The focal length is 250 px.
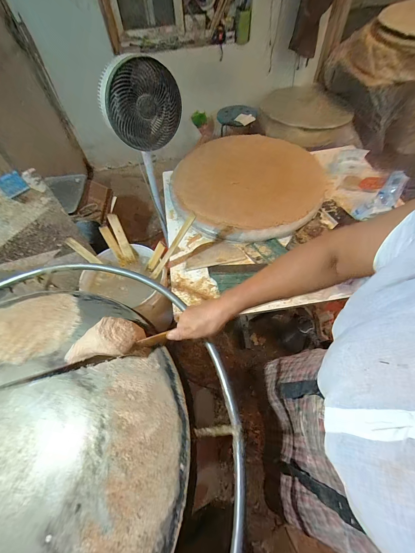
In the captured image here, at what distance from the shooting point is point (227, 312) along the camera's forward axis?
0.427 meters

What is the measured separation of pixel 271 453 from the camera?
114.0 cm

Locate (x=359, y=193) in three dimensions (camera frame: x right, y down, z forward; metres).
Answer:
(0.630, -0.344, 1.020)

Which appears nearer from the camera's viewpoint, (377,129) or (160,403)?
(160,403)

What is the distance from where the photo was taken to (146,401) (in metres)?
0.451

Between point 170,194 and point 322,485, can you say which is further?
point 170,194

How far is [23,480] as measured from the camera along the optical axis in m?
0.393

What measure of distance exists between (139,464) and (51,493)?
0.138 m

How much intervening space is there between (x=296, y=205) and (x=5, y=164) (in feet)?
4.598

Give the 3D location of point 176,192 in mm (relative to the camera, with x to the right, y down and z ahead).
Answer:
(-133, -359, 1047)

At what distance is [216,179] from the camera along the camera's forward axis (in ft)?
3.387

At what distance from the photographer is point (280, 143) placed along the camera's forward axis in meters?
1.142

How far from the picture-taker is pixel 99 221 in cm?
118.9

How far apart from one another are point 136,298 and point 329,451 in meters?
0.707

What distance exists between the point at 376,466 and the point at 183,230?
642 mm

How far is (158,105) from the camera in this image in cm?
92.7

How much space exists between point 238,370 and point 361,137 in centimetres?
193.9

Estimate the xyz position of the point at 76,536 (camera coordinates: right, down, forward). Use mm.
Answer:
(-191, 379, 357)

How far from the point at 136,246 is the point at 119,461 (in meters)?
0.671

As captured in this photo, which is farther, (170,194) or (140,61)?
(170,194)

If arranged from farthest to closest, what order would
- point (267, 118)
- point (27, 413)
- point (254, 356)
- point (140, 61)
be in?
point (267, 118)
point (254, 356)
point (140, 61)
point (27, 413)

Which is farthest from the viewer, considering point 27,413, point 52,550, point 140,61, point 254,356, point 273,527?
point 254,356

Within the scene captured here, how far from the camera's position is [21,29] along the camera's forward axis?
62.22 inches
